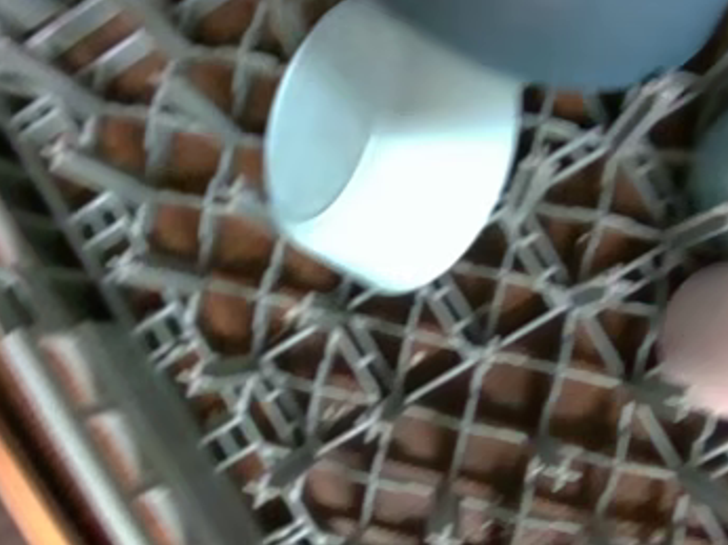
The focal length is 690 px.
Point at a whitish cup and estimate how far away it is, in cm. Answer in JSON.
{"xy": [394, 114], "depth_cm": 23.5}
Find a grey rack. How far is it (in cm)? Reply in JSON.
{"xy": [421, 503], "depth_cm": 35.5}
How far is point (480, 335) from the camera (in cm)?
34.1
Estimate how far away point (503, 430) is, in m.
0.344
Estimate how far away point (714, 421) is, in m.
0.334
